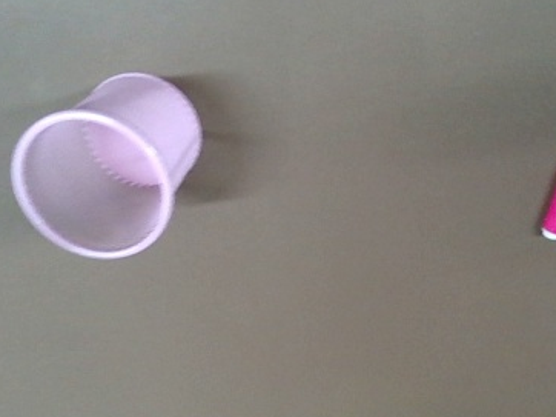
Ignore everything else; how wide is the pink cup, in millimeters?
Approx. 84 mm

